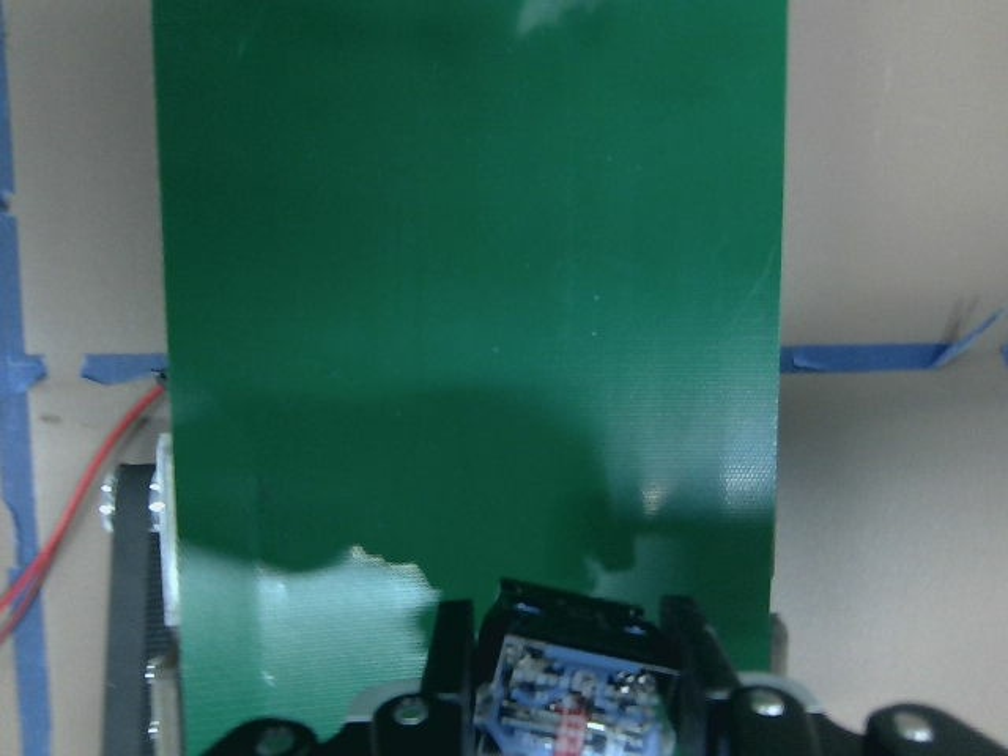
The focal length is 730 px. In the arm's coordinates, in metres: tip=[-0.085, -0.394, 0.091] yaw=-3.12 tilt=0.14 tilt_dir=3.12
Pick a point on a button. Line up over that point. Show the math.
Button: pixel (575, 695)
Going straight down, the gripper lands at: (564, 642)
Error right in the picture ≈ -0.003 m
Error up in the picture ≈ 0.001 m
Picture right, in the arm's axes = (cos(yaw), sin(yaw)) = (cos(-3.12), sin(-3.12)) = (-1.000, -0.022)
Picture up, in the arm's axes = (-sin(yaw), cos(yaw)) = (0.022, -1.000)
Move = error right · picture right + error up · picture up = -0.003 · (-1.000, -0.022) + 0.001 · (0.022, -1.000) = (0.003, -0.001) m
Target = tip + move = (-0.085, -0.394) + (0.003, -0.001) = (-0.082, -0.395) m
Length of the move = √(0.003² + (-0.001)²) = 0.003 m
Already lined up (within 0.02 m)? 0.003 < 0.02, so yes
